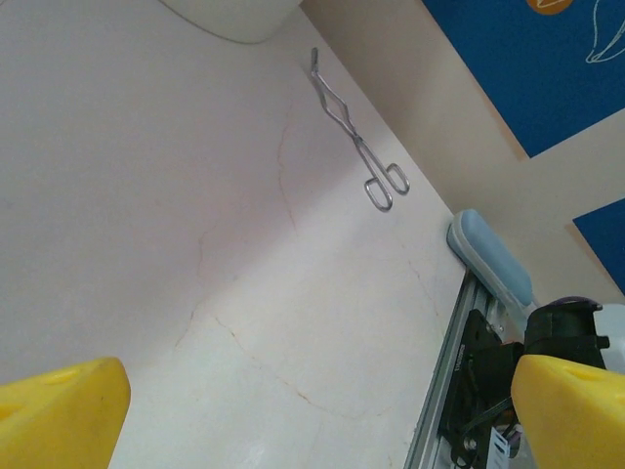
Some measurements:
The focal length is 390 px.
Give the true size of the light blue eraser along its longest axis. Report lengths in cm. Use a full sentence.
The true length of the light blue eraser, not its pixel size, is 17.1cm.

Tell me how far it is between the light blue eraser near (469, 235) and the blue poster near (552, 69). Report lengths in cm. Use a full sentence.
The segment joining the light blue eraser near (469, 235) and the blue poster near (552, 69) has a length of 25.9cm.

